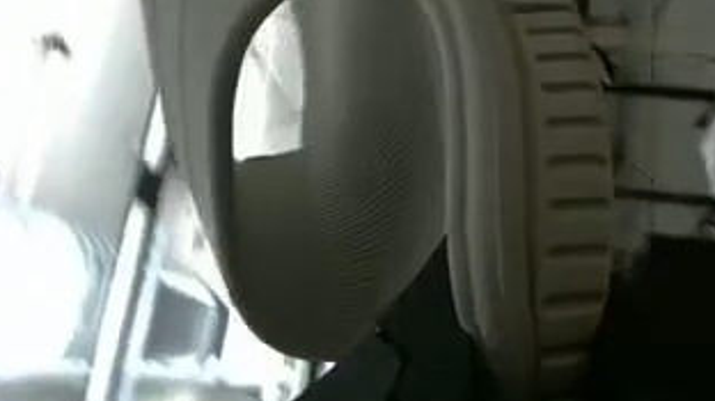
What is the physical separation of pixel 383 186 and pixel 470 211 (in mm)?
73

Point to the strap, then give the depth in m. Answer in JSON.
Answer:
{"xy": [486, 340], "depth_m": 0.079}

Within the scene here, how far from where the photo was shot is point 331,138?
0.17 m

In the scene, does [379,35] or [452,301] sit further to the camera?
[379,35]

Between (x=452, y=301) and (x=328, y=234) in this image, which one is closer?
(x=452, y=301)

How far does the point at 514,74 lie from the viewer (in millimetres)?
86

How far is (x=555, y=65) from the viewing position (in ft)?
0.29

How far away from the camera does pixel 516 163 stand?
0.08 m

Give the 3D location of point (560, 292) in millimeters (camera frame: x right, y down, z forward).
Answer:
(22, 10, 80)

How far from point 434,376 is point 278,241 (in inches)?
3.67

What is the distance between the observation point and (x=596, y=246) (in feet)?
0.27

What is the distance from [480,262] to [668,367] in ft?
0.08

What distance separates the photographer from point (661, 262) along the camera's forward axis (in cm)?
250.2

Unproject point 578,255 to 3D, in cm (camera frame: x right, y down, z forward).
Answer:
(2.5, 0.6, 8.1)

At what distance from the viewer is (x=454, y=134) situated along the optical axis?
0.285 ft

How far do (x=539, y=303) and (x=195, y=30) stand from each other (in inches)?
2.77

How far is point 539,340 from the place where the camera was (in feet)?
0.26
